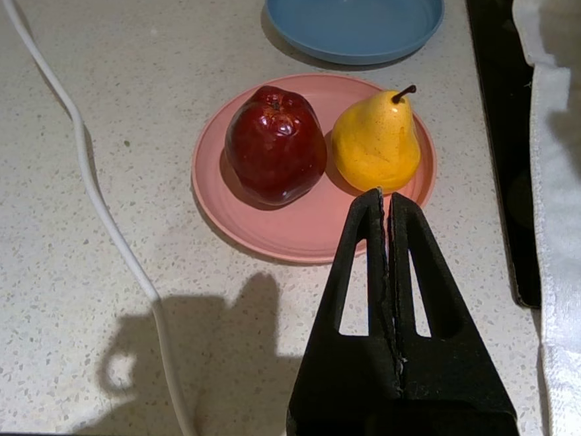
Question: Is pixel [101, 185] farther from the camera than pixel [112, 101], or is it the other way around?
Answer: pixel [112, 101]

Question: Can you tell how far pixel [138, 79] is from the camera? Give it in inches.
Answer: 17.9

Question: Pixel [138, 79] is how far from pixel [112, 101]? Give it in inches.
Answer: 1.4

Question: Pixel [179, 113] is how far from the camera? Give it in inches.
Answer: 16.7

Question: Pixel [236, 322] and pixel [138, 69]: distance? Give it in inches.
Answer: 11.7

